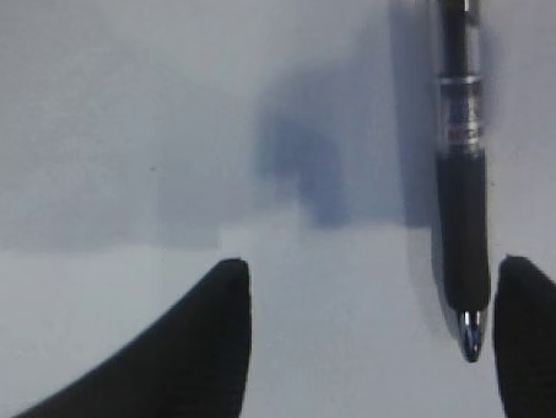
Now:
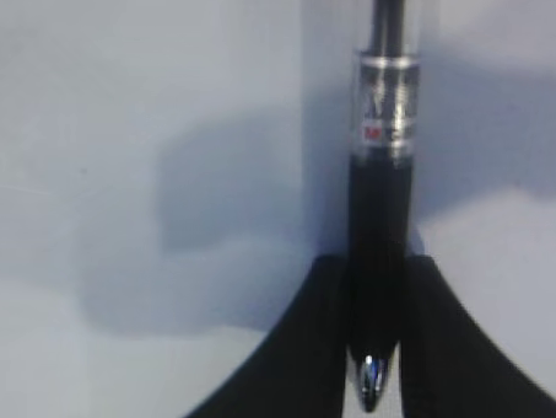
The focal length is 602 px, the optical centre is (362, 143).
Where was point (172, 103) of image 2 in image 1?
[225, 113]
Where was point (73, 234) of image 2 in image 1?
[142, 216]
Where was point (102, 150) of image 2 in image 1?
[169, 149]
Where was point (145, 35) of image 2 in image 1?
[207, 60]
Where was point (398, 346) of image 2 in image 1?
on the gripper
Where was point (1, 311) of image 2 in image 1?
[80, 279]
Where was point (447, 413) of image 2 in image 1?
on the gripper
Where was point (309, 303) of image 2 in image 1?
on the gripper
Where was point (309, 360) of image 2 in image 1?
on the gripper
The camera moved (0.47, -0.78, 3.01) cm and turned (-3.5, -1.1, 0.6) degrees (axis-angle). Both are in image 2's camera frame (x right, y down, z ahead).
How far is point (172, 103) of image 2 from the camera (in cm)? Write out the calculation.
In image 1: (225, 113)
Lens distortion: small
Corrected for the turn = (225, 113) rotated by (3.5, 1.1, -0.6) degrees = (236, 78)
Shift in x = 236 - 172 = 64 px
Pixels from centre = 236 - 362 = -126 px
Depth = (focal length * move right - pixels from centre * move ahead) / shift = (602 * 0.47 - (-126) * 3.01) / 64 = (282.94 - (-379.26)) / 64 = 662.2 / 64 = 10.3 cm
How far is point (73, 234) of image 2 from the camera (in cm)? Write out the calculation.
In image 1: (142, 216)
Lens distortion: small
Corrected for the turn = (142, 216) rotated by (3.5, 1.1, -0.6) degrees = (157, 181)
Shift in x = 157 - 73 = 84 px
Pixels from centre = 157 - 362 = -205 px
Depth = (focal length * move right - pixels from centre * move ahead) / shift = (602 * 0.47 - (-205) * 3.01) / 84 = (282.94 - (-617.05)) / 84 = 899.99 / 84 = 10.7 cm
